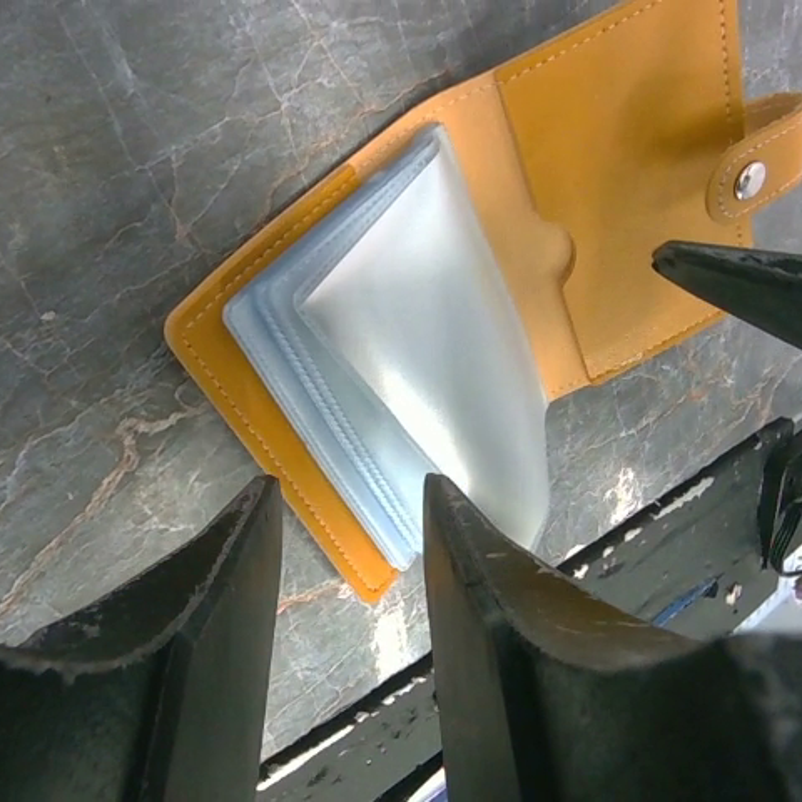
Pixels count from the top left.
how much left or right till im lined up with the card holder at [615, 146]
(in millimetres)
right: 67
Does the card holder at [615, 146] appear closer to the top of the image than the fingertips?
yes
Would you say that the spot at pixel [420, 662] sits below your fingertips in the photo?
yes
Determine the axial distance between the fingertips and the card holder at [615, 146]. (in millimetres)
83
